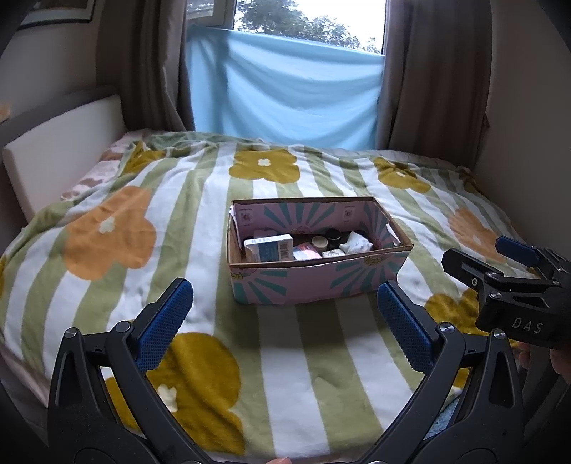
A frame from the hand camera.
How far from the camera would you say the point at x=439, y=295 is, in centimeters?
31.2
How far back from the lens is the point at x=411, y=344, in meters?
0.069
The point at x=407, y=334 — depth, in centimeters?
7.4
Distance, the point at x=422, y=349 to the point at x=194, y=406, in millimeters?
286
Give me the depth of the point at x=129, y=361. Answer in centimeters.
4.6
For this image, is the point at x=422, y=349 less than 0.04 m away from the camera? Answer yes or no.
No.
